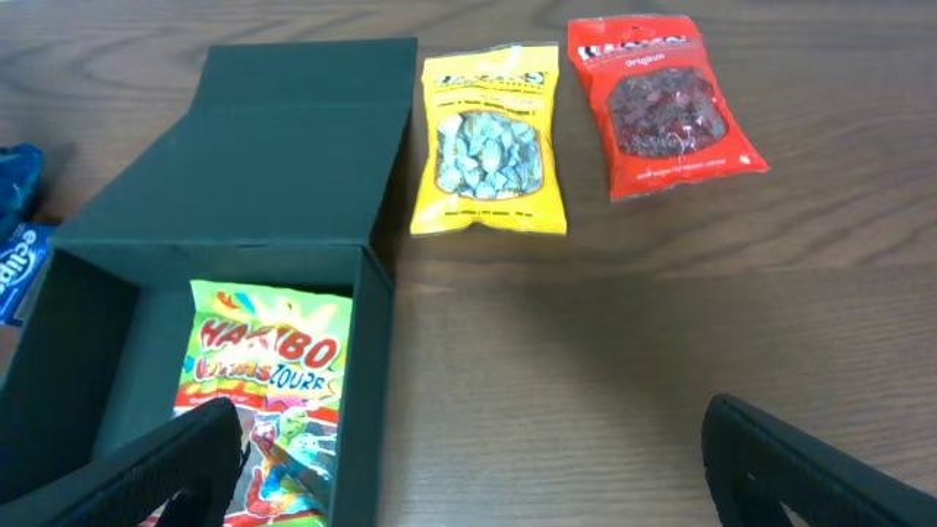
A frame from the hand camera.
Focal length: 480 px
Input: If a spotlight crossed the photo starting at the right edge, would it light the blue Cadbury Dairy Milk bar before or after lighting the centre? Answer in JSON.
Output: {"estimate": "after"}
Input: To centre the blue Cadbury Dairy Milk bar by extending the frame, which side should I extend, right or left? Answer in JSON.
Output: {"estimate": "left"}
